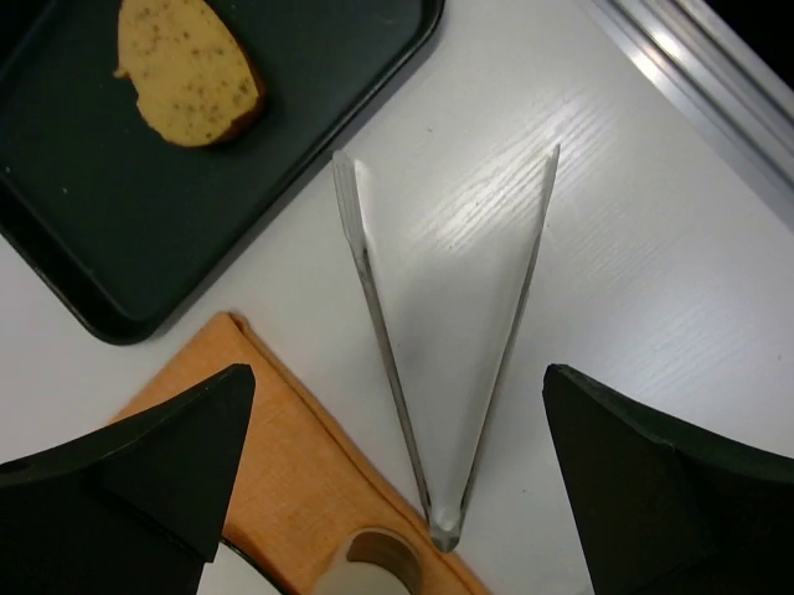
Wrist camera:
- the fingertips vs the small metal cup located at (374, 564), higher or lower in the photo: higher
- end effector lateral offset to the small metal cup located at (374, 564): left by 18 millimeters
